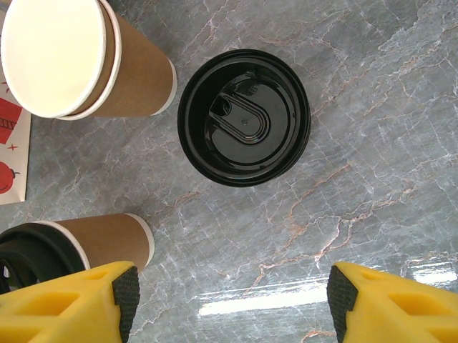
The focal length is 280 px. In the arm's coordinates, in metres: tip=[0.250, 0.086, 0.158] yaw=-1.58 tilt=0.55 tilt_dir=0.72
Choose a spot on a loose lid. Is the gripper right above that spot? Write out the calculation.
Loose lid: at (243, 118)
Going straight down, the gripper lands at: (300, 203)
Error right in the picture ~ -0.034 m
Error up in the picture ~ 0.066 m
Picture right, in the arm's axes = (cos(yaw), sin(yaw)) = (cos(-1.58), sin(-1.58)) = (-0.009, -1.000)
Picture up, in the arm's axes = (-sin(yaw), cos(yaw)) = (1.000, -0.009)
Move = error right * picture right + error up * picture up = -0.034 * (-0.009, -1.000) + 0.066 * (1.000, -0.009) = (0.066, 0.033) m
Goal = tip + move = (0.250, 0.086) + (0.066, 0.033) = (0.316, 0.119) m
Distance to move = sqrt(0.066**2 + 0.033**2) = 0.074 m
Lined up (within 0.02 m)? 0.074 >= 0.02, so no
